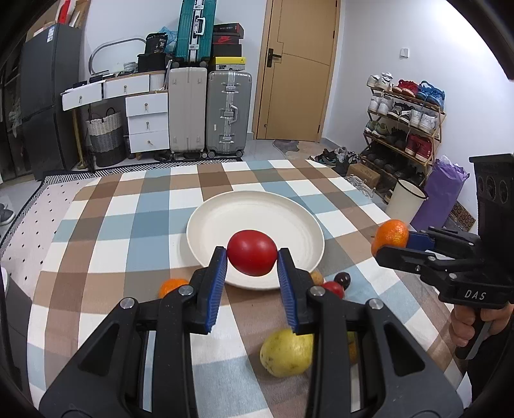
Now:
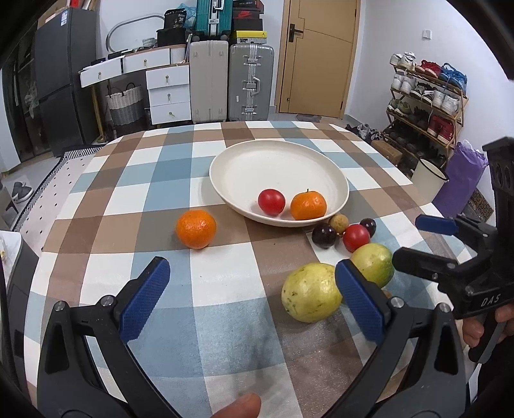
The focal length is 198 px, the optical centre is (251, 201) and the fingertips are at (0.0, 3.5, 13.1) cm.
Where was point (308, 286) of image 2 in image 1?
[282, 353]
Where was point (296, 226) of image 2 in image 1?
[271, 289]
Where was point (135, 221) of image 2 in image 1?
[119, 282]
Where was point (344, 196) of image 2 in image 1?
[320, 251]
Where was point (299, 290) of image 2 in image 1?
[275, 356]
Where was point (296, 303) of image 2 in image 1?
[273, 366]
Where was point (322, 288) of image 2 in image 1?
[294, 354]
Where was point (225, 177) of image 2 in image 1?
[202, 237]
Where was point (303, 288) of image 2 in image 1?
[278, 354]
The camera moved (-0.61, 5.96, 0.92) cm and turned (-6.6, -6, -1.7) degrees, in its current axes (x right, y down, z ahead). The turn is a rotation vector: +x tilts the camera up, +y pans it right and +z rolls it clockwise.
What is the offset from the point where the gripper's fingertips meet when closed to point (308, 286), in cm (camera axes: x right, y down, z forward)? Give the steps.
Match in image 1: (282, 353)
Lens distortion: too large to triangulate
Estimated depth ≈ 15.4 cm
Right of the camera ≈ 4.9 cm
Down from the camera ≈ 7.3 cm
From the fingertips = (right, down, depth) − fingertips = (4.9, 7.3, 15.4) − (0.0, 3.5, 13.1) = (4.9, 3.8, 2.3) cm
Would closing now pinch that exact spot? no
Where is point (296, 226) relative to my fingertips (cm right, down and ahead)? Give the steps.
Match in image 1: (271, 289)
Lens distortion: too large to triangulate
Estimated depth ≈ 25.0 cm
Right of the camera ≈ 5.8 cm
Down from the camera ≈ 3.3 cm
From the fingertips = (right, down, depth) − fingertips = (5.8, 3.3, 25.0) − (0.0, 3.5, 13.1) = (5.8, -0.2, 11.9) cm
Would closing now pinch that exact spot? no
